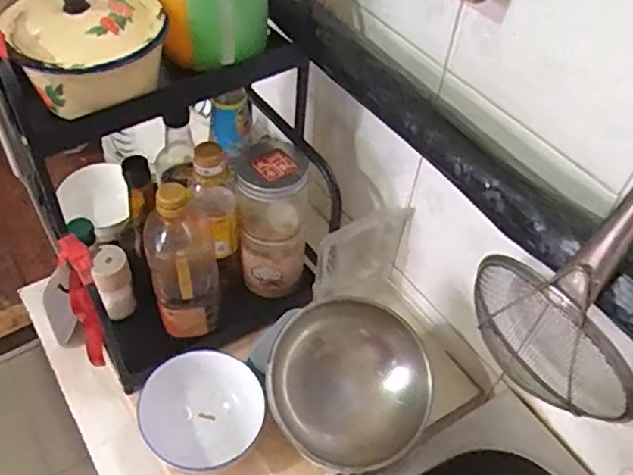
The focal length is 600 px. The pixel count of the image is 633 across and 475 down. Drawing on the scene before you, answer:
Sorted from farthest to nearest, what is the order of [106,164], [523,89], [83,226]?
[106,164]
[83,226]
[523,89]

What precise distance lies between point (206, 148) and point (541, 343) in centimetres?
41.7

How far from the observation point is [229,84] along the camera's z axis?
63.4 cm

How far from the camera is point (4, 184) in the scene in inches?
40.62

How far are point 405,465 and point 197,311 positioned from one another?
0.294m

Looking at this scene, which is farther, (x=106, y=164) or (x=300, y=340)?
(x=106, y=164)

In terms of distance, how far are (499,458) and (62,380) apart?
534 millimetres

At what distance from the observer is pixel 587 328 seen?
45.7 centimetres

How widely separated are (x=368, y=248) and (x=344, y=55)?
11.61 inches

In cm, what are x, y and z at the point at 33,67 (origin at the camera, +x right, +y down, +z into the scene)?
(-25.0, -15.0, 51.7)

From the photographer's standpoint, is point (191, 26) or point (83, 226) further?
point (83, 226)

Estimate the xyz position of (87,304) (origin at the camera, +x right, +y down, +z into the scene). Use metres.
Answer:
(-0.249, 0.073, 0.623)

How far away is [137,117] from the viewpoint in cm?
58.6

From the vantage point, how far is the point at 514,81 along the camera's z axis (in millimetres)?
548

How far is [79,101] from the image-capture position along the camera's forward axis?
0.533 metres

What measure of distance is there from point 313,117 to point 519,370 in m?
0.447

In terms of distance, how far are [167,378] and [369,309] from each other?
245mm

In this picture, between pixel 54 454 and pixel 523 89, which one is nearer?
pixel 523 89

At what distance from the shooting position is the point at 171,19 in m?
0.584

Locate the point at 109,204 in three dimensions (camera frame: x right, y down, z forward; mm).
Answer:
(-371, -60, 1046)

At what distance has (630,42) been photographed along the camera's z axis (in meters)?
0.446

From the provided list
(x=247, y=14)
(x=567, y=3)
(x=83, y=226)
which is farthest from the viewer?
(x=83, y=226)

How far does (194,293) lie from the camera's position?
678 mm
